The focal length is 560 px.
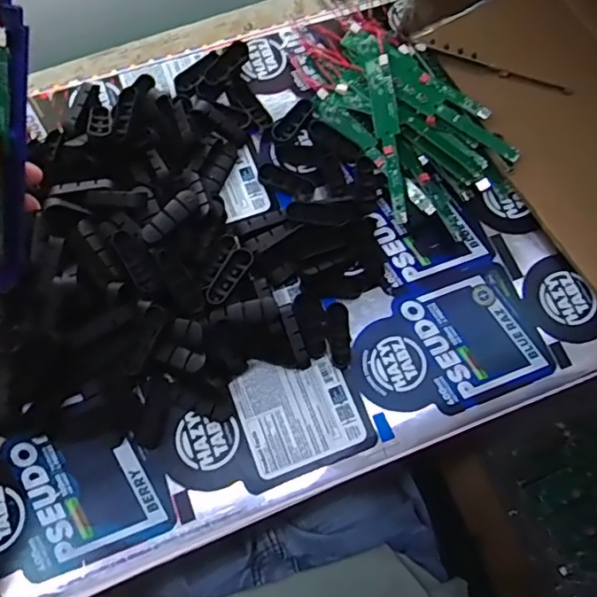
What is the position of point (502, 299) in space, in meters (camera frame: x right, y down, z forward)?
(0.156, 0.001, 0.430)

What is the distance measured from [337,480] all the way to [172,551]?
4.60 inches

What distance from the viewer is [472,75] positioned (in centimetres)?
49.0

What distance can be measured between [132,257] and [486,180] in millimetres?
281

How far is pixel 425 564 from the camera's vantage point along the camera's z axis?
0.53 m

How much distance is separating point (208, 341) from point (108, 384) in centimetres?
7.8

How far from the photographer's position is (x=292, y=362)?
0.40 m

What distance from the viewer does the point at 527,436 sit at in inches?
27.41

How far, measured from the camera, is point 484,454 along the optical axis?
676 millimetres

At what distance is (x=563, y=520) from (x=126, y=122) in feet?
2.11

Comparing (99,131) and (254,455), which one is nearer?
(254,455)

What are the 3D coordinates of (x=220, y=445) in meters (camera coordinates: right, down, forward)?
(-0.053, 0.101, 0.387)

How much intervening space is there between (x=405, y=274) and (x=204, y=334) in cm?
16.4

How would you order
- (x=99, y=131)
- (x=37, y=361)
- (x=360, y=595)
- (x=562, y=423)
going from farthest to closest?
1. (x=562, y=423)
2. (x=360, y=595)
3. (x=99, y=131)
4. (x=37, y=361)

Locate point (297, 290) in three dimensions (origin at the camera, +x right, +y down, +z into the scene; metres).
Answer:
(-0.001, -0.006, 0.424)

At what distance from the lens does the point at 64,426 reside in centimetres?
38.1

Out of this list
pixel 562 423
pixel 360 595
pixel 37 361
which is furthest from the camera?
pixel 562 423

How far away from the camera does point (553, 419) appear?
29.02 inches

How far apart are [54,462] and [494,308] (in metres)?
0.33

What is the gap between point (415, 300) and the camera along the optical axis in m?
0.42

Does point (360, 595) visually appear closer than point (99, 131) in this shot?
No

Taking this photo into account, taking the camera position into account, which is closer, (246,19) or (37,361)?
(37,361)

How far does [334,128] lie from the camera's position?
466 millimetres
